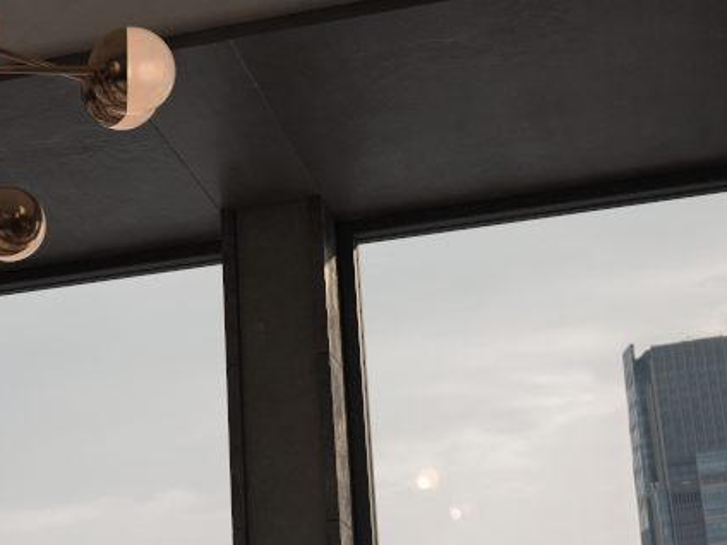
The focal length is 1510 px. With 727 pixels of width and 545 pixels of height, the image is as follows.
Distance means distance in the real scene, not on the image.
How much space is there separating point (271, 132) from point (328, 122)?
195mm

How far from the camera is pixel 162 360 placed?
5.76 metres

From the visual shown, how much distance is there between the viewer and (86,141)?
16.4 ft

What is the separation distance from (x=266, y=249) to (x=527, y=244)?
3.13 feet

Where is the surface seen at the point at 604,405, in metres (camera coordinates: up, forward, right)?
(-0.47, 5.35, 0.84)

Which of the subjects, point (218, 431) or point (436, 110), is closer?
point (436, 110)

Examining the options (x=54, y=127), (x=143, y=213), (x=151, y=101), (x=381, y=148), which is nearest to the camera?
(x=151, y=101)

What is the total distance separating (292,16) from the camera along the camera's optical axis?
4442 millimetres

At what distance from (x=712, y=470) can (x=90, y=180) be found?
236cm

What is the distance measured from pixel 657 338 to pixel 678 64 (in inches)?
41.5

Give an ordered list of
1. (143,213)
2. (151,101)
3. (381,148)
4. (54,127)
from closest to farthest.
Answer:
(151,101) → (54,127) → (381,148) → (143,213)

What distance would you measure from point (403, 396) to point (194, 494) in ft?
2.80

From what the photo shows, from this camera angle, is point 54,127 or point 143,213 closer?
point 54,127

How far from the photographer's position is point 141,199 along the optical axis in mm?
5462

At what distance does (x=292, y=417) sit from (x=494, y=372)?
76cm

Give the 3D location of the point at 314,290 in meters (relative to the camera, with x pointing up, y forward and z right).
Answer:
(-0.07, 5.40, -0.18)

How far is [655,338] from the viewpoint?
540 centimetres

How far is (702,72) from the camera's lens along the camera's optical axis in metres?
4.87

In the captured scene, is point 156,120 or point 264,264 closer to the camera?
point 156,120

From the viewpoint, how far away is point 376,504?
212 inches

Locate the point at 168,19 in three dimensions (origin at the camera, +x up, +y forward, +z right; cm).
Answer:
(73, 442, -57)

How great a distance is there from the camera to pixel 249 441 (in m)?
5.29

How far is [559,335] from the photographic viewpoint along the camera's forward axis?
5471mm
